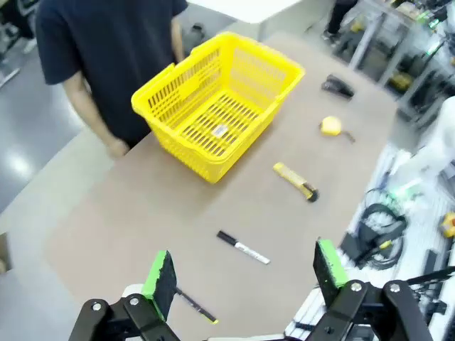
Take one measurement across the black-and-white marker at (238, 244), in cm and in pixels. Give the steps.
Real size ≈ 13.5 cm
Edge pixels: (218, 233), (268, 262)
Apparent size = √((268 - 218)² + (262 - 233)²) = 58 px
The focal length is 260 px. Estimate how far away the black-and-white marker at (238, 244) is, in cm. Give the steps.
Distance from the camera = focal length · real size / apparent size = 260 · 13.5 / 58 = 60.5 cm
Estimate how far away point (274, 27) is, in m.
2.58
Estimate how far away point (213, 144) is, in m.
0.70
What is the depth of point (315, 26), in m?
2.67
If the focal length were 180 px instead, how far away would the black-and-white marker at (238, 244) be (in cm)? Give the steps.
Distance from the camera = focal length · real size / apparent size = 180 · 13.5 / 58 = 41.9 cm
